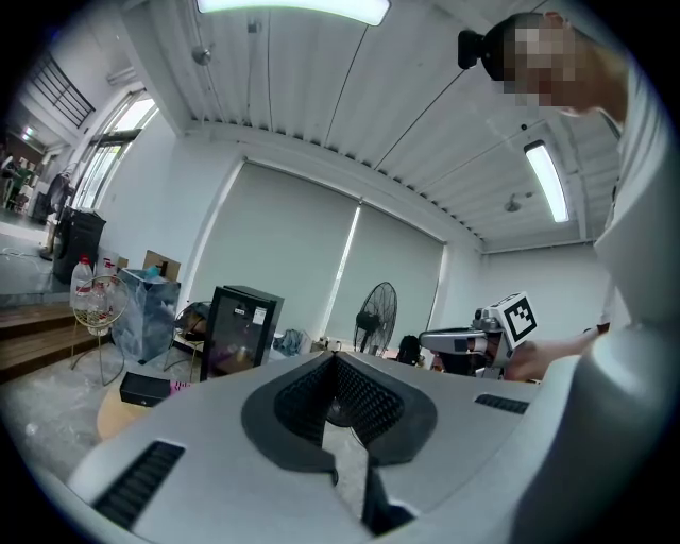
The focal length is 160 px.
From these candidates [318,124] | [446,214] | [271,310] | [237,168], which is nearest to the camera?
[271,310]

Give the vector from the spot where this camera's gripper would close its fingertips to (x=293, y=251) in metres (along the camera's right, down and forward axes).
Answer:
(-0.548, -0.328, 1.828)

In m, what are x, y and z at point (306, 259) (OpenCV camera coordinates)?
(-0.388, -0.172, 1.983)

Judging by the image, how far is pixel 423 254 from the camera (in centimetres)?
250.9

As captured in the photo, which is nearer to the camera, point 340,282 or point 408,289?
point 340,282

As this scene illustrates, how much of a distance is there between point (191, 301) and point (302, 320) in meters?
1.409

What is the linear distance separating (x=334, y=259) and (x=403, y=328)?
1.507 meters

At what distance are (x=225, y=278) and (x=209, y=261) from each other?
0.292m

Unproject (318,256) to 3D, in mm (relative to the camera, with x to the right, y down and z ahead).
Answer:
(-246, -215, 2024)

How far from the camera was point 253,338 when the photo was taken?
90.0 cm

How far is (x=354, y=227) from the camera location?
7.123 ft

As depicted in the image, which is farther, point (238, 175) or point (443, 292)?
point (443, 292)

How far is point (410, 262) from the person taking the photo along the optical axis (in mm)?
2422

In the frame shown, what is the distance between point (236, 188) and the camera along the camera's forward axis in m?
1.738

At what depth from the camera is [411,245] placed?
2442 mm

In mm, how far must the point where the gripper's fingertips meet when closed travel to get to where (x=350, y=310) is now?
2064

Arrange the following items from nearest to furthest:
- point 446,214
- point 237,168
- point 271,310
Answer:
point 271,310 → point 237,168 → point 446,214

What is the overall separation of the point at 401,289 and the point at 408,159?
1.785 meters

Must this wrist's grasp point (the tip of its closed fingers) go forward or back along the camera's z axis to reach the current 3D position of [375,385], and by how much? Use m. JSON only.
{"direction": "back", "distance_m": 0.044}

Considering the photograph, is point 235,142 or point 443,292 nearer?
point 235,142

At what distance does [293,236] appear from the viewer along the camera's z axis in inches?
76.39

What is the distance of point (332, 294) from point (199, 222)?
1.829m

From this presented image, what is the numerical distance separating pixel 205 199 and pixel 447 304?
3.778 metres

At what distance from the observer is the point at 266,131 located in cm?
158.8

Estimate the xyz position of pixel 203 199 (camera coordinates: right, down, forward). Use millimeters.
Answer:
(-1567, -871, 1465)

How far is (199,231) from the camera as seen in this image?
146.1 centimetres

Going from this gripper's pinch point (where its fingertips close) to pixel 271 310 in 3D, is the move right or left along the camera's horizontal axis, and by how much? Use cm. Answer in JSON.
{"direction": "left", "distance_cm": 41.4}
